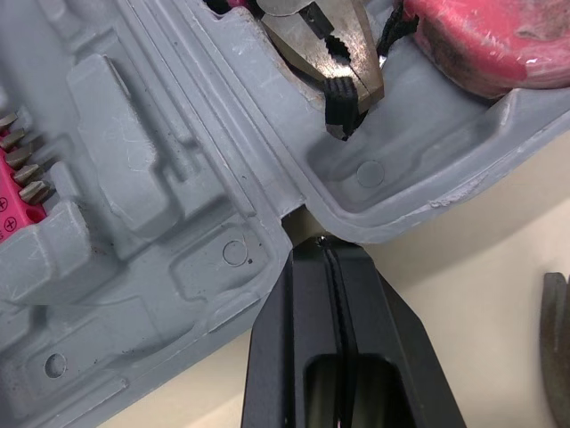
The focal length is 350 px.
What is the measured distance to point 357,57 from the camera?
0.10 metres

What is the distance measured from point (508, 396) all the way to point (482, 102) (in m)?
0.08

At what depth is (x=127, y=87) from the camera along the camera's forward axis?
0.391 feet

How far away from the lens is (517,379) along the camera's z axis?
94mm

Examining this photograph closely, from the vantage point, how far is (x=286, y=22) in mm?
108

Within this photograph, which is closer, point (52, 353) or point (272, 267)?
point (272, 267)

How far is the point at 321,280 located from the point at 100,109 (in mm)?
91

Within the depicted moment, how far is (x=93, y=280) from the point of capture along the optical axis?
10.9cm

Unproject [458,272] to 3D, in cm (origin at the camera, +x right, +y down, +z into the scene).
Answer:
(4.9, 1.7, 10.1)

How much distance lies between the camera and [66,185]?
0.385 ft

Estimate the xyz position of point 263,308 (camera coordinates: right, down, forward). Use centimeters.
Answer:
(-0.5, 1.9, 7.3)

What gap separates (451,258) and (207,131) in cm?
8.0

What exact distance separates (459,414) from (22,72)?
0.573ft

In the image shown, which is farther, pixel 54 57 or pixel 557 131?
pixel 54 57

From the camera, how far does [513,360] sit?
0.311 feet

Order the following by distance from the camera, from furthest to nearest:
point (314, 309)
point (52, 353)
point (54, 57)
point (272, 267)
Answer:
point (54, 57)
point (52, 353)
point (272, 267)
point (314, 309)

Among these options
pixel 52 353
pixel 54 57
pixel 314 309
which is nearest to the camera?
pixel 314 309

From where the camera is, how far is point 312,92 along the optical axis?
0.10m

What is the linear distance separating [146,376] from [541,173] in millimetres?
123

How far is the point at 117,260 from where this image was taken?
11.0cm

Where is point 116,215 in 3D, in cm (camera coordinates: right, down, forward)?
(-5.4, 0.0, 11.1)

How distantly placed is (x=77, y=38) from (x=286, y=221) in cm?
11.0

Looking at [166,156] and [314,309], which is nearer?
[314,309]
